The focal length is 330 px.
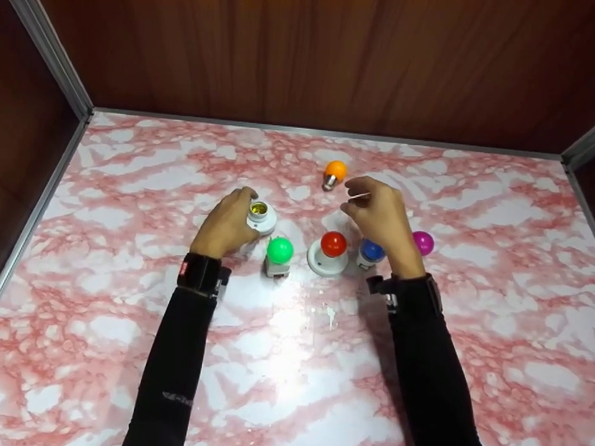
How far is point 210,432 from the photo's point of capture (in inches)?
18.06

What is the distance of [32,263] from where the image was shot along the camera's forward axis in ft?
1.76

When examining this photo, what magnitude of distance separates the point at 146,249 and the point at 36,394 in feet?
0.89

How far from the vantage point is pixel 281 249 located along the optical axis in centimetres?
53.8

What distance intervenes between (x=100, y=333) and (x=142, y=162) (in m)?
0.36

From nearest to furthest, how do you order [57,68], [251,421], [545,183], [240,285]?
[251,421]
[240,285]
[57,68]
[545,183]

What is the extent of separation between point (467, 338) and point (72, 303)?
2.212 feet

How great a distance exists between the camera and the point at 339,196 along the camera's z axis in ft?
2.29

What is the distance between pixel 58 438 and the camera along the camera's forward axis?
423mm

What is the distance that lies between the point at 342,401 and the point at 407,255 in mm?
245

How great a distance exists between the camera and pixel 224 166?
2.296 ft

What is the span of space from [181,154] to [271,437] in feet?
1.84

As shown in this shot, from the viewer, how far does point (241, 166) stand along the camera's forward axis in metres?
0.70

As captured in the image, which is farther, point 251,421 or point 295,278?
point 295,278

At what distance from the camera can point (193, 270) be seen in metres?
0.46

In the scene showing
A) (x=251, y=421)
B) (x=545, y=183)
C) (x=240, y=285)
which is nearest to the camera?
(x=251, y=421)

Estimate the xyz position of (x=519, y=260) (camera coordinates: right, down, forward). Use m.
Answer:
(0.424, 0.072, 0.681)

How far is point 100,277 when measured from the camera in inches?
21.36

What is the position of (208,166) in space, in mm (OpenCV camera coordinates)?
(-194, -123, 694)

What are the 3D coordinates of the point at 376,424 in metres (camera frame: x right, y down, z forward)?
(0.116, 0.299, 0.499)

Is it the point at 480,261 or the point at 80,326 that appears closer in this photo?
the point at 80,326

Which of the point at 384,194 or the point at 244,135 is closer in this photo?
the point at 384,194

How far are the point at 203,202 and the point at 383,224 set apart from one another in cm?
35.5
